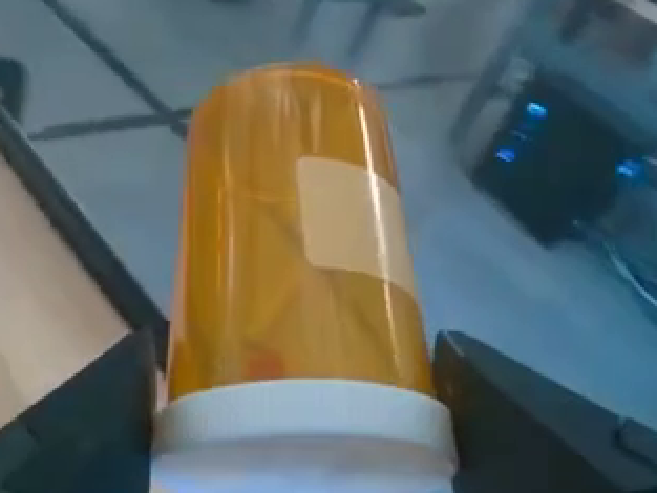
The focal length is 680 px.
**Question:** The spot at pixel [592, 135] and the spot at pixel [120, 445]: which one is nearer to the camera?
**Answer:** the spot at pixel [120, 445]

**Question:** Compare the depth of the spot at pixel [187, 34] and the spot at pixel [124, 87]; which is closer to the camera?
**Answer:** the spot at pixel [124, 87]

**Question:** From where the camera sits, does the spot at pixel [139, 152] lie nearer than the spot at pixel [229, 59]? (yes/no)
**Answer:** yes

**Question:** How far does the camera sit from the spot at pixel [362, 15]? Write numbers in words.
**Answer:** three hundred fifty-nine centimetres

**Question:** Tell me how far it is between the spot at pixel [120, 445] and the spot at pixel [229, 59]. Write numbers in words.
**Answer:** three hundred one centimetres

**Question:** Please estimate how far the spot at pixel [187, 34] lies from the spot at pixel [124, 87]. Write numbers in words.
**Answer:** sixty-nine centimetres

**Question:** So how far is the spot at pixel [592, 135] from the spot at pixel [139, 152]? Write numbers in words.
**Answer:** one hundred sixty-nine centimetres

